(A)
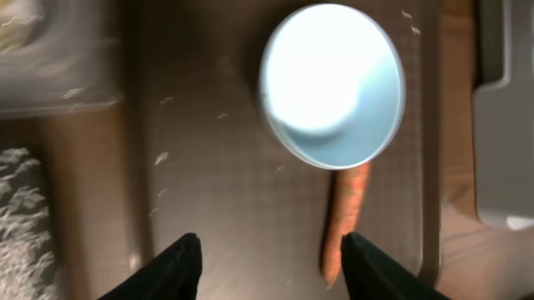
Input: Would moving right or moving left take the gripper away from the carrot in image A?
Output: Left.
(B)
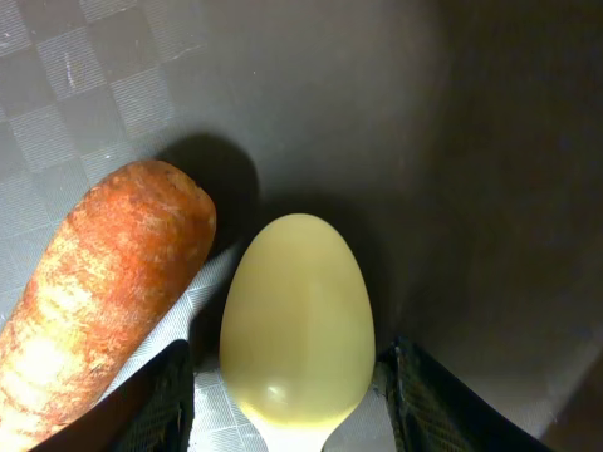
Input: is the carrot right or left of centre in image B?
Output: Left.
